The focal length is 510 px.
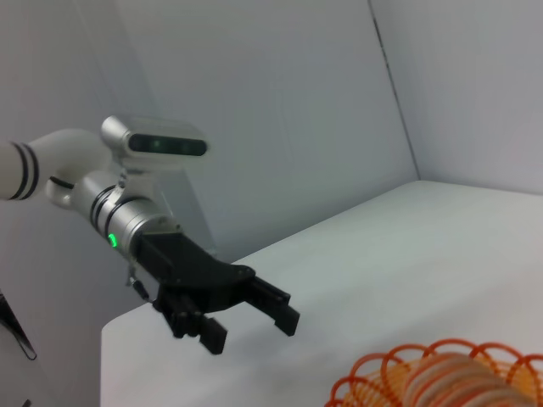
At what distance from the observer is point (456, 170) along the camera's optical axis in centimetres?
69.0

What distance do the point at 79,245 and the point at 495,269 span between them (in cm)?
60.7

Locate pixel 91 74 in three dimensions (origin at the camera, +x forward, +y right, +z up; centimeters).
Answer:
(71.0, -25.5, 17.9)

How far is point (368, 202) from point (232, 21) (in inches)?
12.27

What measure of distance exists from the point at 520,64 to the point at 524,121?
60 millimetres

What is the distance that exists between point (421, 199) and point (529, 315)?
32.0cm

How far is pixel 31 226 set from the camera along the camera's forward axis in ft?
2.549

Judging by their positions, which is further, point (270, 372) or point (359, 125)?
point (359, 125)

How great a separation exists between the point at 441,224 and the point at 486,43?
205 mm

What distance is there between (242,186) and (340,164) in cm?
15.2

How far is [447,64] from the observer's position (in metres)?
0.643

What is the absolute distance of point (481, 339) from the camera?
1.135 ft

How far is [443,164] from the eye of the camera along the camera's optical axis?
71.7 centimetres

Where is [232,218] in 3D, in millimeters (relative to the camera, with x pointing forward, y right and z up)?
(740, -64, -20)

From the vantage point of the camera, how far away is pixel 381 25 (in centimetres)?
75.9

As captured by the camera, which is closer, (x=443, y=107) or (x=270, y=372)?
(x=270, y=372)

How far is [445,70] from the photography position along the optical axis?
651 mm

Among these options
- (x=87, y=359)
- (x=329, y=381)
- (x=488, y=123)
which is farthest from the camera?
(x=87, y=359)

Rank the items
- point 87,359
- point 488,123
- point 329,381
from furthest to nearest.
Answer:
point 87,359 → point 488,123 → point 329,381

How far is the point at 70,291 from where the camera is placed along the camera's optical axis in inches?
31.64

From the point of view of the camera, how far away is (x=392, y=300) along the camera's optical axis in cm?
43.8

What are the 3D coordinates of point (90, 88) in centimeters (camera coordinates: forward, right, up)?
(71.6, -25.8, 16.1)

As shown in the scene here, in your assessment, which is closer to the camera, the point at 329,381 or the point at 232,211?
the point at 329,381
